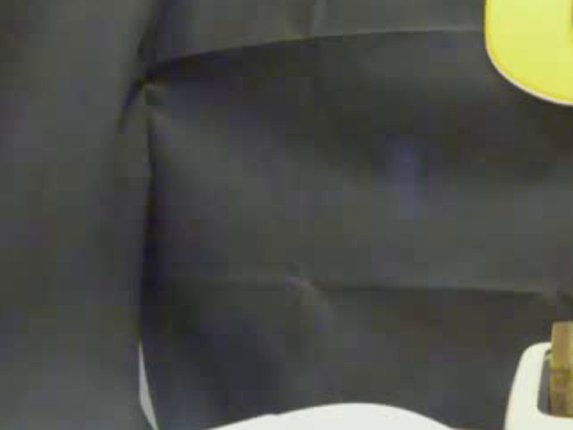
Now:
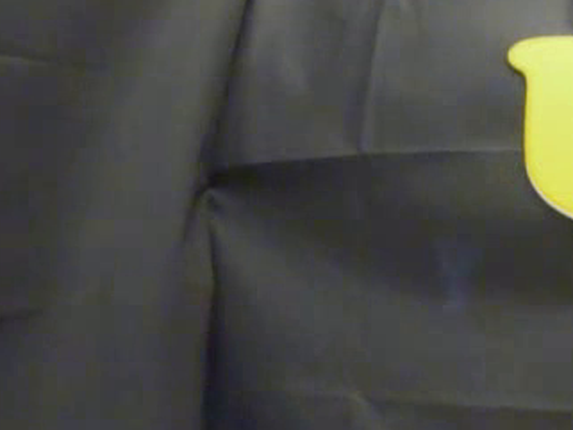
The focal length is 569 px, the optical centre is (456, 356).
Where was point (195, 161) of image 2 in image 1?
[134, 57]
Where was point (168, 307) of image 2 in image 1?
[105, 206]
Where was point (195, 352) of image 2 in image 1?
[133, 253]
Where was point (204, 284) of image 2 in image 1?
[142, 181]
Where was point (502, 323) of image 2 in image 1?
[458, 205]
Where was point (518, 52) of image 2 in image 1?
out of view
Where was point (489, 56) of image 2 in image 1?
out of view
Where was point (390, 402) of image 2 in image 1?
[339, 292]
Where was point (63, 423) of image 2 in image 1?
out of view
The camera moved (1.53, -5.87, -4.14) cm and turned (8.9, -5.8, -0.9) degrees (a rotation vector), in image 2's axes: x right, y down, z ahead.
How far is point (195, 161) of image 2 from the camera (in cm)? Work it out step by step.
Match in image 1: (134, 57)
Lens distortion: too large to triangulate
Depth by eye ~ 85.9 cm
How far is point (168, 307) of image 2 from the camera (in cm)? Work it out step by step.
Match in image 1: (105, 206)
Lens distortion: too large to triangulate
Depth by eye ~ 85.4 cm
